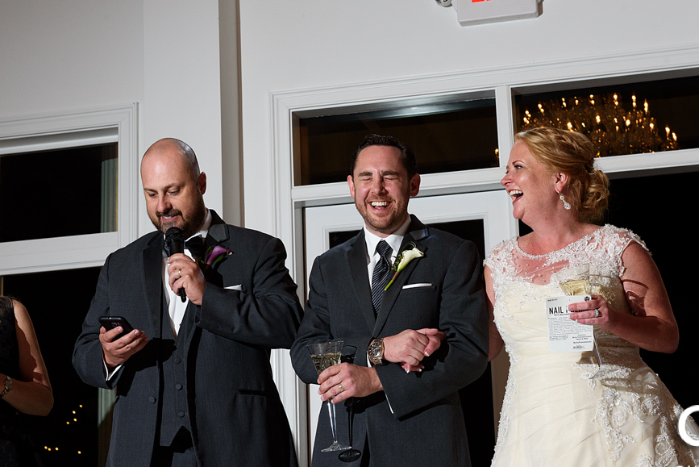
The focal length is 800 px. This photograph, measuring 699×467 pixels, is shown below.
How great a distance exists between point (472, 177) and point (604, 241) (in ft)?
5.38

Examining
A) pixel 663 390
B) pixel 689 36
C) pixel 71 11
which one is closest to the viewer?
pixel 663 390

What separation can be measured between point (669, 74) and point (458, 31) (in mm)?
1115

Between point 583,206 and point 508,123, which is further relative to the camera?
point 508,123

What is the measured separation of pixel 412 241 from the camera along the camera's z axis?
2.53 meters

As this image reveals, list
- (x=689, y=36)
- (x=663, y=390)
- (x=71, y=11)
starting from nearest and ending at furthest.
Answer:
1. (x=663, y=390)
2. (x=689, y=36)
3. (x=71, y=11)

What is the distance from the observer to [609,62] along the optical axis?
13.3 ft

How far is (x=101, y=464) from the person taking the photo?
181 inches

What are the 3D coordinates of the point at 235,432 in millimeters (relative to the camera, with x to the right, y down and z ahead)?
(-339, 595, 2410)

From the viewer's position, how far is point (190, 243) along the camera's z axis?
2630 mm

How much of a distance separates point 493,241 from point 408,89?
93 cm

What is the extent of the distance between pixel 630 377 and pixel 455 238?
0.69 m

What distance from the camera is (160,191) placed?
261 cm

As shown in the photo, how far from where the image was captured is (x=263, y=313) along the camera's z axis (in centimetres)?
248

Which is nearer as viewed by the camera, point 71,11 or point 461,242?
point 461,242

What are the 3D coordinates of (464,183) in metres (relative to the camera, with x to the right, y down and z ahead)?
(0.60, -0.26, 4.19)

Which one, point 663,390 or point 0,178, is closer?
point 663,390

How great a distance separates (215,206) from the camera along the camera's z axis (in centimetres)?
421

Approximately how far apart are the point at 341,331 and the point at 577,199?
0.92m

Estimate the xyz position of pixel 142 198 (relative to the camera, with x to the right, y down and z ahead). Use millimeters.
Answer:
(-1135, -195, 4425)

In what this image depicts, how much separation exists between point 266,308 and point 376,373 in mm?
424

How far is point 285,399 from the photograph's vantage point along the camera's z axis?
422cm

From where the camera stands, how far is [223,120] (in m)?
4.32
